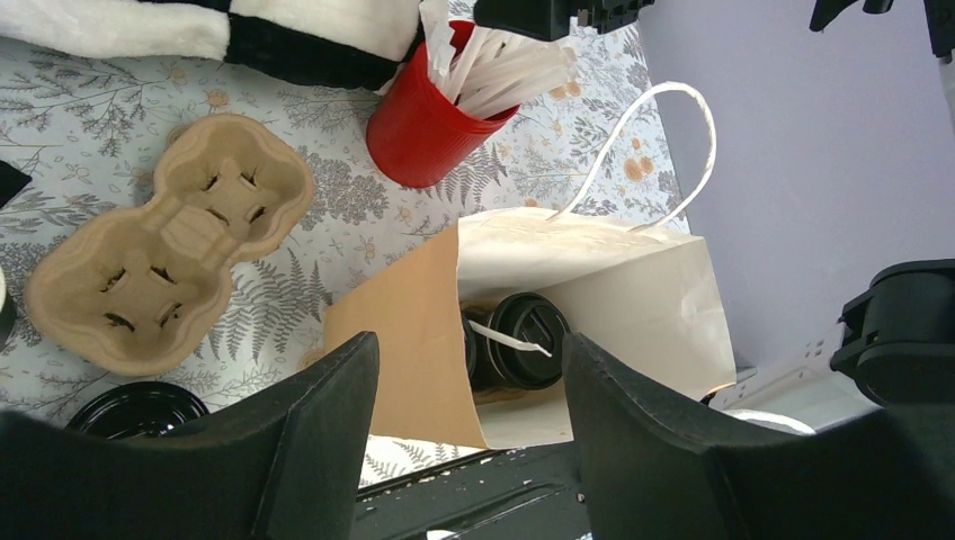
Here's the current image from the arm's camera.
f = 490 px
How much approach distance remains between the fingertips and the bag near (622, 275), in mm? Approx. 188 millimeters
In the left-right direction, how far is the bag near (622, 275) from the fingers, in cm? Right by 12.5 centimeters
